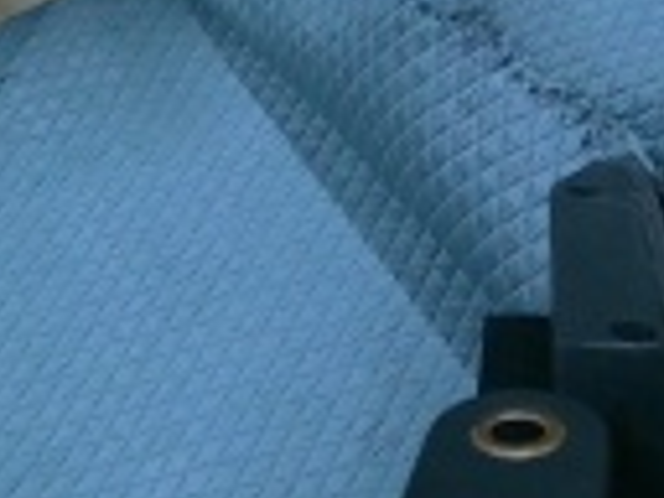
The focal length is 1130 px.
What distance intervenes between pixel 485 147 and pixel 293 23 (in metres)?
0.037

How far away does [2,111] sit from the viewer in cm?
16.1

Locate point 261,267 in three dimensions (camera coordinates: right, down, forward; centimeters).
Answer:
(-0.7, 0.2, 12.8)

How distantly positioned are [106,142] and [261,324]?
40mm

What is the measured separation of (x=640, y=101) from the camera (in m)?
0.108

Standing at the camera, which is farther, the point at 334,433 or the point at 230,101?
the point at 230,101

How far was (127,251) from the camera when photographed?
13.7cm

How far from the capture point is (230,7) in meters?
0.146

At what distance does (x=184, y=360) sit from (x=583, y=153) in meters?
0.048

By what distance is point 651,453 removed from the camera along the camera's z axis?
0.074 meters

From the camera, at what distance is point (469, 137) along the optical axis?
11.0 cm

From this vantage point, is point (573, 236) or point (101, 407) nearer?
point (573, 236)

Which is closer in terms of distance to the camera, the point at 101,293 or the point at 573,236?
the point at 573,236

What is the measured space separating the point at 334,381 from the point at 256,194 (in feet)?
0.095

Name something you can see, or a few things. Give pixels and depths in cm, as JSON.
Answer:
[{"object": "cloth", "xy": [246, 282], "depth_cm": 12.8}]

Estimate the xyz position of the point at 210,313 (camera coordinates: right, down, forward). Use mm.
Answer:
(-12, 7, 127)

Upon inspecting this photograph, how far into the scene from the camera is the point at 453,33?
11.8 centimetres

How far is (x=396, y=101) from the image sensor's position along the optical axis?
119 mm
